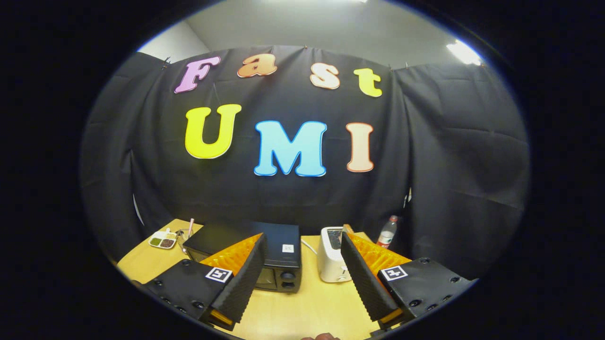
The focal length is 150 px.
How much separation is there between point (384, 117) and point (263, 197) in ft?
3.188

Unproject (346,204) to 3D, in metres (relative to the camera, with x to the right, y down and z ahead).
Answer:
(0.245, 0.229, 0.896)

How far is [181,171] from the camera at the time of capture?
2.267ft

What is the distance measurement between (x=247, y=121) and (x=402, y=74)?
127.3cm

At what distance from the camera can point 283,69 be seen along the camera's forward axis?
2.486 feet

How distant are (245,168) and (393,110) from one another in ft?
3.482

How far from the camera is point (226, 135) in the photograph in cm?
73.3

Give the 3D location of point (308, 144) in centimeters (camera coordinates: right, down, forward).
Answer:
(0.9, -17.3, 82.4)

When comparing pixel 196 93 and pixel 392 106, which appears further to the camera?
pixel 392 106

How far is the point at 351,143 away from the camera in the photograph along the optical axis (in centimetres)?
86.9

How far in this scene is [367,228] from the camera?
3.032 feet

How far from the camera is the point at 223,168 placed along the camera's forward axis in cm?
75.0

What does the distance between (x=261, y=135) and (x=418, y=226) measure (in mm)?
1206

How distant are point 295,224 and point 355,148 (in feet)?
2.063

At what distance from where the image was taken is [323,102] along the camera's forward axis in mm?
819

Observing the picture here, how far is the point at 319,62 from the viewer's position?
790 millimetres

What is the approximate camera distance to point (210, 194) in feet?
2.443

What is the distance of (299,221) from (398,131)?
0.924m

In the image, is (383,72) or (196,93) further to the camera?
(383,72)

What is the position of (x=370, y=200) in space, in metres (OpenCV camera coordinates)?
(0.410, 0.213, 0.911)
